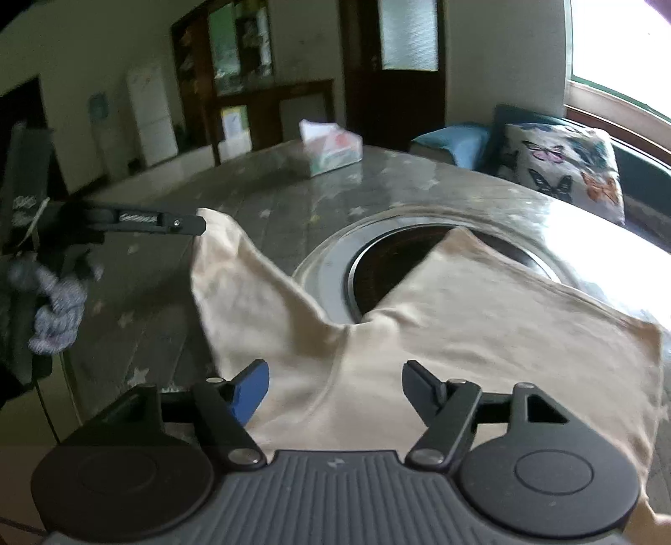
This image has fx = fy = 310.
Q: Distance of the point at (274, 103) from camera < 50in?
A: No.
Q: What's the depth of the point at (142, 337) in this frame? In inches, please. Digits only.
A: 10.3
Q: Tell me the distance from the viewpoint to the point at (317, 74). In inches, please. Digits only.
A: 83.3
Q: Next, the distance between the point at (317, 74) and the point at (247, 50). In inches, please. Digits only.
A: 45.5
